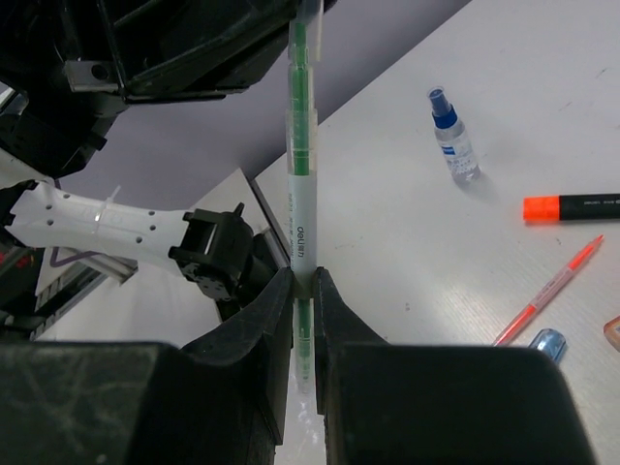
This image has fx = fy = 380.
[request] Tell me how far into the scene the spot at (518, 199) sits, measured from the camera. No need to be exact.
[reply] The estimated depth of the spot at (518, 199) from the camera is 41 cm.
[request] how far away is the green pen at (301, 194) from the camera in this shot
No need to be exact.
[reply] The z-distance from the camera to the green pen at (301, 194) is 13 cm.
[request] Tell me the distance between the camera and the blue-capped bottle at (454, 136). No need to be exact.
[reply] The scene depth at the blue-capped bottle at (454, 136) is 40 cm.
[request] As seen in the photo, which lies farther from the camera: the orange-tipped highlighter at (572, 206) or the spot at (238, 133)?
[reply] Between the orange-tipped highlighter at (572, 206) and the spot at (238, 133), the more distant from the lens is the spot at (238, 133).
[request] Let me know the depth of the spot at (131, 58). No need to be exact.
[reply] Looking through the camera, the spot at (131, 58) is about 14 cm away.
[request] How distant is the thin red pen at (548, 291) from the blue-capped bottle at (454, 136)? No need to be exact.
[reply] distance from the blue-capped bottle at (454, 136) to the thin red pen at (548, 291) is roughly 18 cm
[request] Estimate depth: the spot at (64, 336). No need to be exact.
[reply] From where the picture was taken, the spot at (64, 336) is about 73 cm away.
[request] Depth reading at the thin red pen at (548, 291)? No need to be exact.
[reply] The thin red pen at (548, 291) has a depth from the camera of 34 cm.
